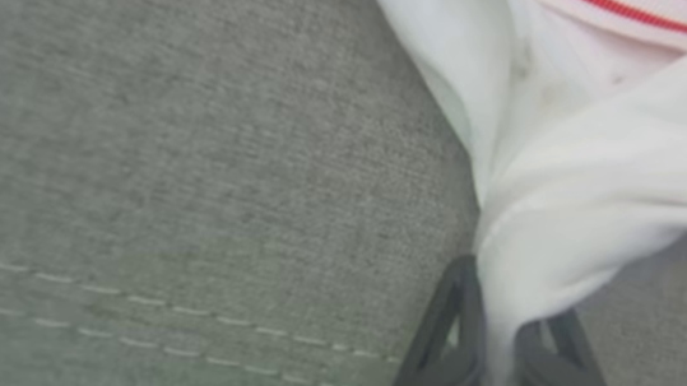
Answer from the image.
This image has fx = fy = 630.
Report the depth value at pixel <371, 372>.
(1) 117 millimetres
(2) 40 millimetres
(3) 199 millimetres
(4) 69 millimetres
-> 1
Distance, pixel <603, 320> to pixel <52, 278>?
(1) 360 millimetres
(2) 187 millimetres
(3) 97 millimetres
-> 3
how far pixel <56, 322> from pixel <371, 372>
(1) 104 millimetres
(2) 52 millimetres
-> 2
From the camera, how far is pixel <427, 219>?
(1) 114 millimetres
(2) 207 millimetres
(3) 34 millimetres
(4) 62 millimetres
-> 1
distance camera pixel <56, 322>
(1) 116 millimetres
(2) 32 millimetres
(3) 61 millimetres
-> 1
